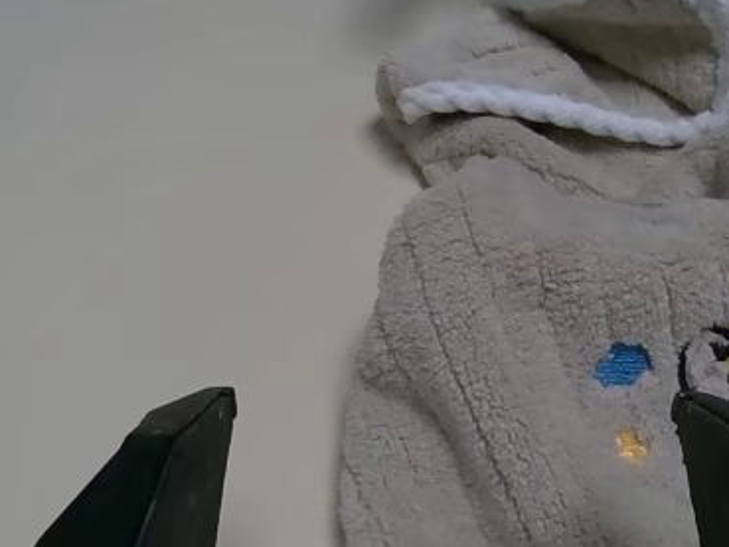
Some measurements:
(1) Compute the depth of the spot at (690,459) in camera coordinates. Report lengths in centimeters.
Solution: 11.2
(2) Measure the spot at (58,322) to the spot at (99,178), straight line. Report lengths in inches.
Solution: 2.9
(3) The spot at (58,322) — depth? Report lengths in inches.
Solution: 9.2
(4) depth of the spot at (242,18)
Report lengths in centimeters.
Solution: 38.0
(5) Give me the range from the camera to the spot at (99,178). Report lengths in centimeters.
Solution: 28.7
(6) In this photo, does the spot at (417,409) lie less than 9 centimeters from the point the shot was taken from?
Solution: Nope.
